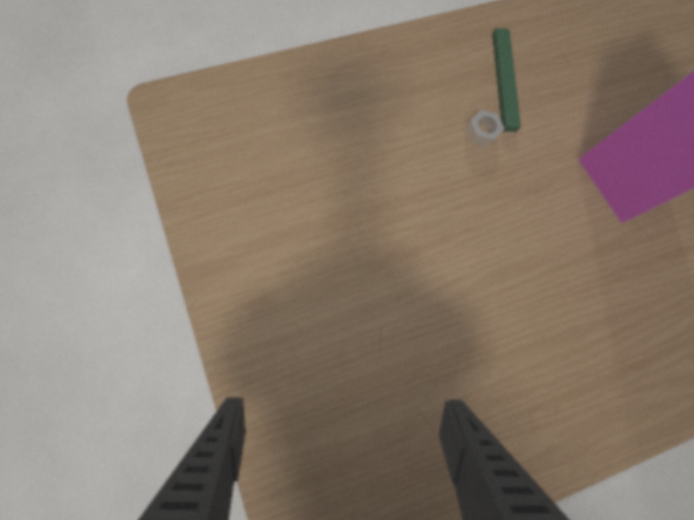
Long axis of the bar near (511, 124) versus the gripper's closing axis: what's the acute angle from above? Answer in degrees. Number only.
89
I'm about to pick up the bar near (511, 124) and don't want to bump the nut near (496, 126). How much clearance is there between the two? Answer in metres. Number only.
0.004
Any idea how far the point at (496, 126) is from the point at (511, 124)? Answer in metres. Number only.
0.011
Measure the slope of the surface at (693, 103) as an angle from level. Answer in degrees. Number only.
90
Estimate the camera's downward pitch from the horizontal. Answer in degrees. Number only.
72
